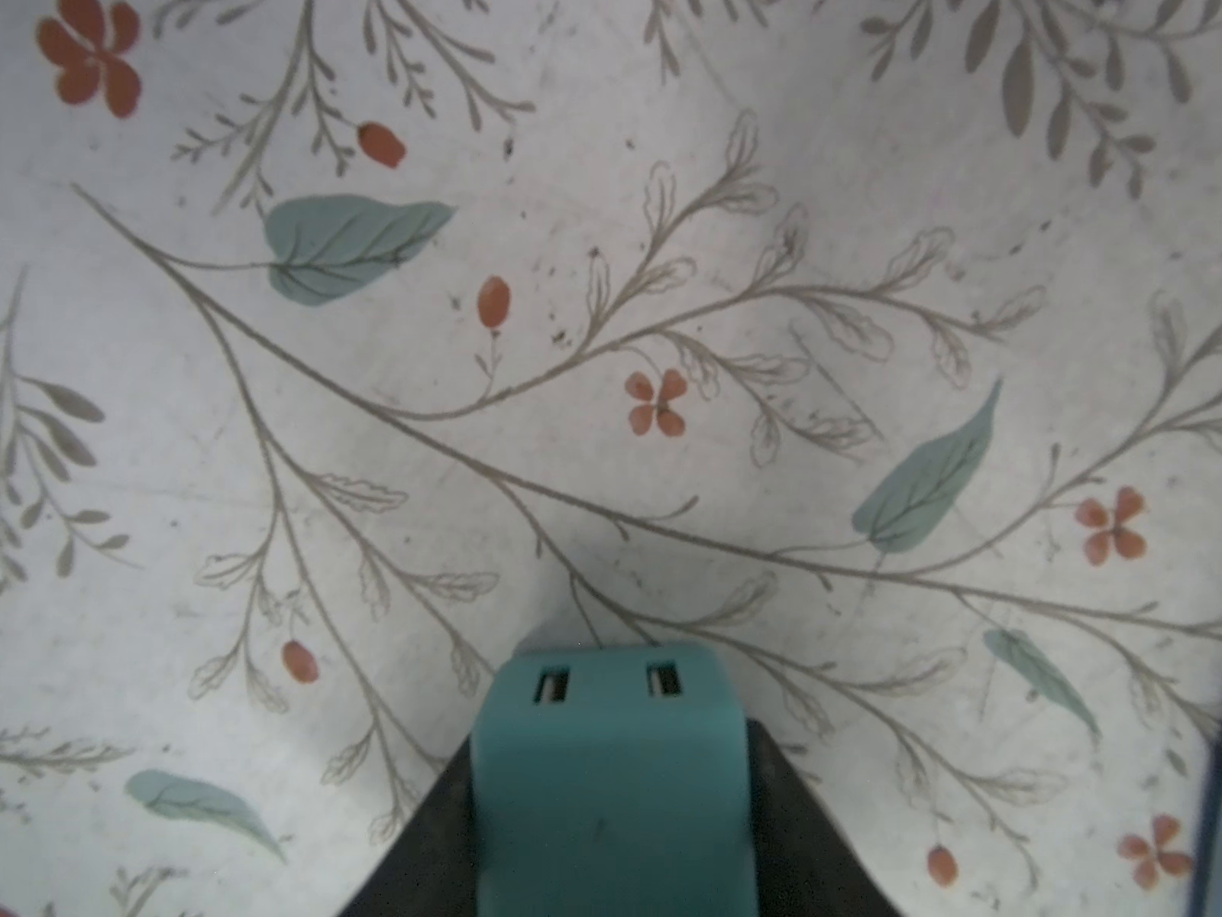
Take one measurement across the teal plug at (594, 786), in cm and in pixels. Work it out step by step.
Actual span ≈ 4.1 cm
Edges: (472, 792), (749, 779)
Span in the image = sqrt((749 - 472)^2 + (792 - 779)^2) = 277 px
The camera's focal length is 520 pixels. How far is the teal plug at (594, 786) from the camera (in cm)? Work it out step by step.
Depth = focal length * actual span / span in the image = 520 * 4.1 / 277 = 7.7 cm
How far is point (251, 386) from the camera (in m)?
0.091
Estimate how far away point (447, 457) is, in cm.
9.3
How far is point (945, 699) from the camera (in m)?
0.098
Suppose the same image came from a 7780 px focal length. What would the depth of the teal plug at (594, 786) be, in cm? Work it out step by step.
Depth = focal length * actual span / span in the image = 7780 * 4.1 / 277 = 115.2 cm
